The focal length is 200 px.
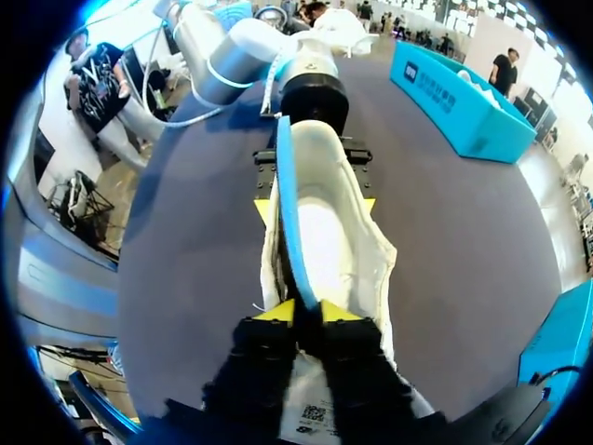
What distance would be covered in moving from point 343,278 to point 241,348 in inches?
4.13

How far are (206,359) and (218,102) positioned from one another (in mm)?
382

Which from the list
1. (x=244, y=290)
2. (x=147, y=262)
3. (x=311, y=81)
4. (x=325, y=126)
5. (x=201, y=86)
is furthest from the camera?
(x=201, y=86)

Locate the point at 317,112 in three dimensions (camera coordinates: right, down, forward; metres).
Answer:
(0.019, -0.105, 0.165)

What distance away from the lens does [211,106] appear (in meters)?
0.288

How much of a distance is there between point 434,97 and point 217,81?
0.436 m

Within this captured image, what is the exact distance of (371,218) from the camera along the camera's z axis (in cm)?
22.6

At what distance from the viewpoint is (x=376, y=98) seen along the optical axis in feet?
1.195

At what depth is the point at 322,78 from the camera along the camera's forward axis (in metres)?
0.148

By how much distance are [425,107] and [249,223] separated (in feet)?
1.519

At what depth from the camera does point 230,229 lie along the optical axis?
0.234 meters

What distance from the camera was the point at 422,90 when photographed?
31.8cm

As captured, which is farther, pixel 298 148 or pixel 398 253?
pixel 398 253

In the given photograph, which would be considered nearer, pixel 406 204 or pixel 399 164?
pixel 406 204

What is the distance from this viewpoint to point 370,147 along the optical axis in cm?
28.2

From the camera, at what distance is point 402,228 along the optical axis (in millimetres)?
217

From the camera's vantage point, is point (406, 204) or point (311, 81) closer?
point (311, 81)

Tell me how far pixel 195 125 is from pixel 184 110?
0.133 metres

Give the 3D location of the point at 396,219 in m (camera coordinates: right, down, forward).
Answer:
(0.124, -0.005, 0.223)

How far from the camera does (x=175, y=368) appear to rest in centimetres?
15.6

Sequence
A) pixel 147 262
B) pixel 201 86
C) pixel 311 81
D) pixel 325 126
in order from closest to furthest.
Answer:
pixel 325 126
pixel 311 81
pixel 147 262
pixel 201 86

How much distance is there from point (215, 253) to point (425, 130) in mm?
436

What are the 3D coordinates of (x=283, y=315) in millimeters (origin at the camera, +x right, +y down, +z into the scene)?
(-7, 48, 93)
